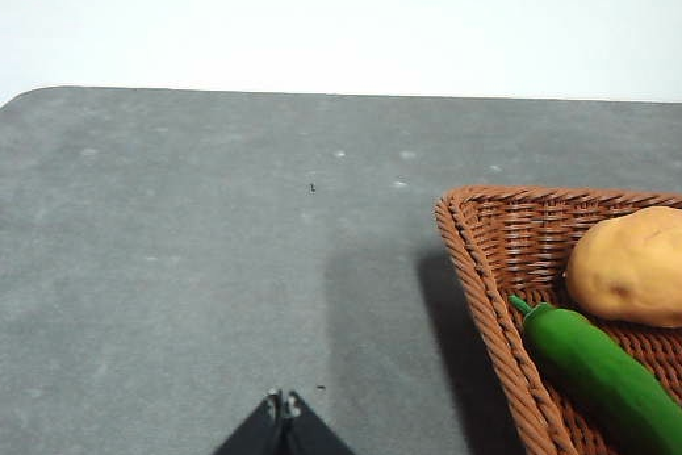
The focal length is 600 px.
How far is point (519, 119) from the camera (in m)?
0.670
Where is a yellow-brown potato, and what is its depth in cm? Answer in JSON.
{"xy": [631, 264], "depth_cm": 30.4}
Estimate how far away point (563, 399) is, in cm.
28.2
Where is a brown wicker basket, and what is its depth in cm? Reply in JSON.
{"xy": [511, 237], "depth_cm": 36.4}
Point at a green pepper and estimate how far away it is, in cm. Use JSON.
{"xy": [578, 357], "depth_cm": 27.1}
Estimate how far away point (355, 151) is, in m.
0.576
